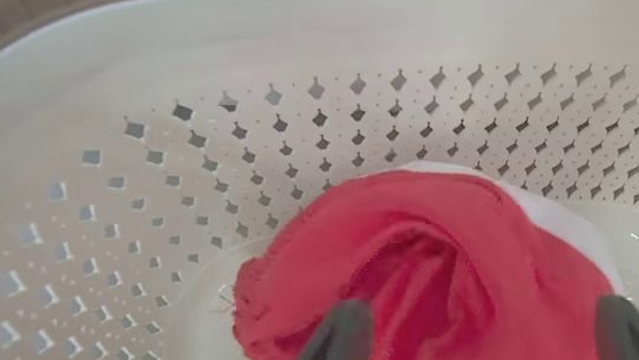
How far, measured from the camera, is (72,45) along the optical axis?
0.17m

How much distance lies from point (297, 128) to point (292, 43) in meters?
0.04

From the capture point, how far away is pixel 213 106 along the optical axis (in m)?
0.21

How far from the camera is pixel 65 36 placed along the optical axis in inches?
6.65

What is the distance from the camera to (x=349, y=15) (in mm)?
178

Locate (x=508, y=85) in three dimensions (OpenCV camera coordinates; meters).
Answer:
(0.067, -0.035, 0.206)

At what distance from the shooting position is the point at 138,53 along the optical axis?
18.1 cm

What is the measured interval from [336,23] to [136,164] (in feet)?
0.29

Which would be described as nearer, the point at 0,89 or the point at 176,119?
the point at 0,89

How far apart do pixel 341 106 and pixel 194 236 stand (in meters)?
0.09

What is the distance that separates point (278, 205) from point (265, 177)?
0.81 inches

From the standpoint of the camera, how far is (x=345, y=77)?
0.20 meters

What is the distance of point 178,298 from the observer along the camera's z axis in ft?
0.89

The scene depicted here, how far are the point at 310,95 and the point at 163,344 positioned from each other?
5.15 inches

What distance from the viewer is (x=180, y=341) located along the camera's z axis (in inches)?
10.53

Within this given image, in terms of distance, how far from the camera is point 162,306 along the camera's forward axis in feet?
0.87

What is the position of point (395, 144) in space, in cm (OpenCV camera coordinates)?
(3.0, -1.4, 23.4)

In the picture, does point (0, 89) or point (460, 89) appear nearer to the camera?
point (0, 89)

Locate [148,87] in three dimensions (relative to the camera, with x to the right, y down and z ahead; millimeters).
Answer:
(-48, -26, 193)

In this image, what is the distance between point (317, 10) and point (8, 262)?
123mm
